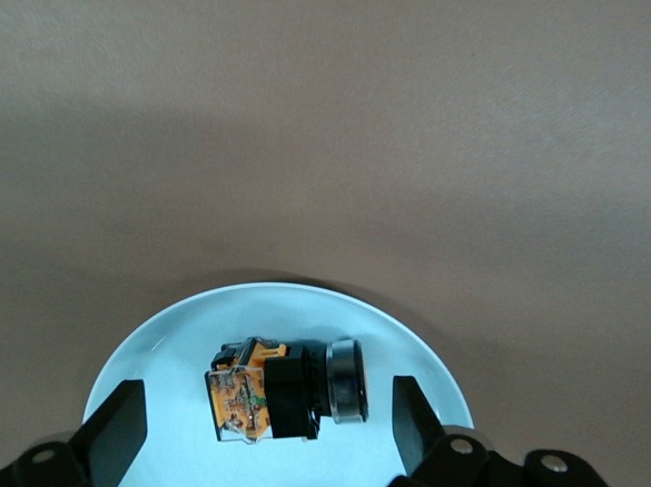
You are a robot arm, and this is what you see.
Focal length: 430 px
from the fingertips, is the switch near x=273, y=393 under 0.03 m away
Yes.
Am I, at my fingertips, closer than 0.03 m to the plate near x=167, y=359?
No.
